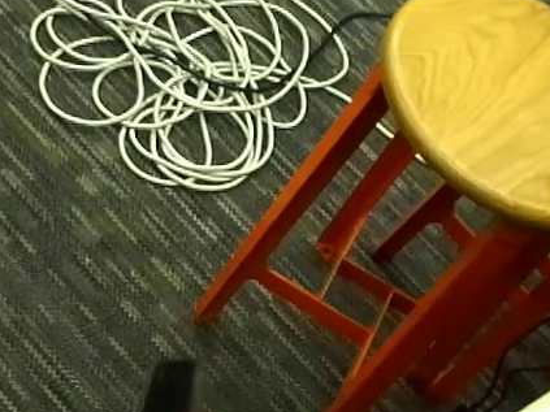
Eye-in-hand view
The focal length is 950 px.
Estimate how far from the lens pixel (350, 7) is.
2.27 m.

Tell me how far into the scene pixel (522, 159) sits, measured from the camera.
1.06 m.

Please compare pixel (432, 200) and pixel (187, 5) and say which is nearer to the camera.
Pixel (432, 200).

how far away is pixel (470, 265) from the camera in this shot
1.09 m.

Taking 4 m as the threshold, is pixel (511, 364) beyond it from the camera? True or false?
False.

How far is pixel (203, 0) from me, looking through this camera?
2.06 m.

Distance, pixel (432, 200) to pixel (470, 265)?
0.60 m.

